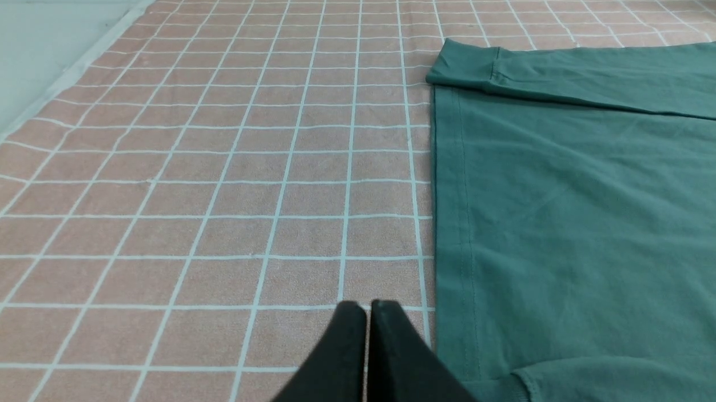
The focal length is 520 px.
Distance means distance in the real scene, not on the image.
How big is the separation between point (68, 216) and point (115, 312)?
0.102 meters

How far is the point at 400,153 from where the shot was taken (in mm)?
398

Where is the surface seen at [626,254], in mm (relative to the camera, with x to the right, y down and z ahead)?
(158, 32, 306)

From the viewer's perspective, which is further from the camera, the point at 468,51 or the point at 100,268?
the point at 468,51

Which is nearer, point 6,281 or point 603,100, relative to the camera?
point 6,281

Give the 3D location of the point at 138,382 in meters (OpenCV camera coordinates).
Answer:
(-0.107, 0.089, 0.253)

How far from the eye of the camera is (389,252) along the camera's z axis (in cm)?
31.5

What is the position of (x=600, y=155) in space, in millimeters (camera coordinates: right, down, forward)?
(178, -33, 382)

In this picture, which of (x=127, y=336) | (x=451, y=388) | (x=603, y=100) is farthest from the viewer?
(x=603, y=100)

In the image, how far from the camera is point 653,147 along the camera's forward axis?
388 millimetres

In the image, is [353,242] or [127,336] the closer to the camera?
[127,336]

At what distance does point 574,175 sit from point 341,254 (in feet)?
0.581

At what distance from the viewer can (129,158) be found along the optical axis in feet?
1.320

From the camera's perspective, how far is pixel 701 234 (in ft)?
1.038

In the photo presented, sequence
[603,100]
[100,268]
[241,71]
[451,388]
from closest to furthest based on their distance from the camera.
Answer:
[451,388] < [100,268] < [603,100] < [241,71]

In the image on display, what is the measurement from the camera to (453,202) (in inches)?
13.69

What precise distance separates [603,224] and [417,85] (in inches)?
8.83

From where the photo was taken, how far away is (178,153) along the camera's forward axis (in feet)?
1.335

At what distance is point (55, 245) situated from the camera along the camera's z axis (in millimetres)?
328

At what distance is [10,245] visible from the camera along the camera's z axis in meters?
0.329

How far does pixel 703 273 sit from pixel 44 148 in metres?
0.468

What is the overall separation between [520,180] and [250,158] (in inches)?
7.94

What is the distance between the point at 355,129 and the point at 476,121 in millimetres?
99
